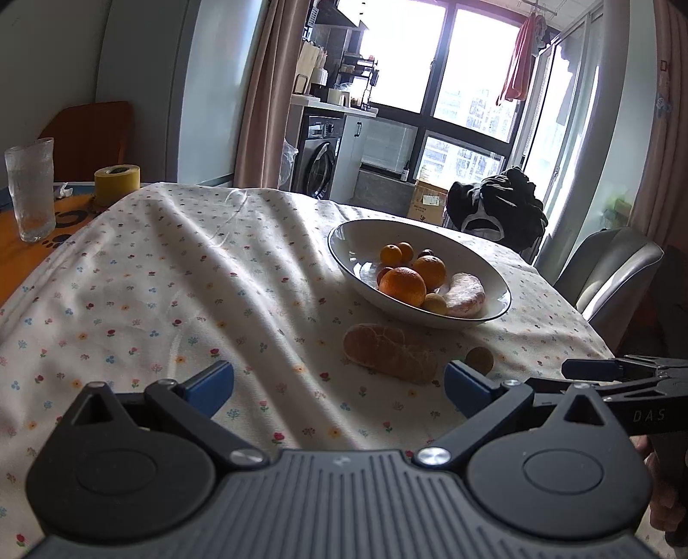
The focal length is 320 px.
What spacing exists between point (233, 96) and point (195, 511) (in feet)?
4.011

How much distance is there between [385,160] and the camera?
279.7 cm

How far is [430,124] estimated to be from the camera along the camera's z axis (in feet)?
8.129

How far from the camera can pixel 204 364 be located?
7.98 inches

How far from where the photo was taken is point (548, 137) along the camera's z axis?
1.622 meters

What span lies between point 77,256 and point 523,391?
1.235 feet

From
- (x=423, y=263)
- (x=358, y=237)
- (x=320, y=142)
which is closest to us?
(x=423, y=263)

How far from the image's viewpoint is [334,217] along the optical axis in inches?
19.47

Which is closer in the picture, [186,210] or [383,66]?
[186,210]

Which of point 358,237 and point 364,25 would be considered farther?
point 364,25

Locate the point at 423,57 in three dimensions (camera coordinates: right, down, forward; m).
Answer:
(0.742, -2.024, 2.224)

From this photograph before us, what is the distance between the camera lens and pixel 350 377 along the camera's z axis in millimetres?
224

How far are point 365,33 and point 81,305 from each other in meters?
3.140

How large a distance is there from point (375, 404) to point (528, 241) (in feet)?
3.930

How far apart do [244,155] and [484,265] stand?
1.073 m

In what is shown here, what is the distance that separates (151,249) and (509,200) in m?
1.248

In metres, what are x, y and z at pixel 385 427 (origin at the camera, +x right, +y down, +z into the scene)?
(0.030, 0.091, 0.193)

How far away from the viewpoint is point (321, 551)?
3.5 centimetres

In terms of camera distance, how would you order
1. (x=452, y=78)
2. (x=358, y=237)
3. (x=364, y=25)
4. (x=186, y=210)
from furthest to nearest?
(x=452, y=78) → (x=364, y=25) → (x=186, y=210) → (x=358, y=237)

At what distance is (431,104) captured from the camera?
2386 millimetres

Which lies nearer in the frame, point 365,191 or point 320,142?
point 320,142

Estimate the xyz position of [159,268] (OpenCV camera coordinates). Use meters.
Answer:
(-0.180, -0.019, 0.283)

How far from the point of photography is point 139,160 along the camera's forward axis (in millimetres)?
859
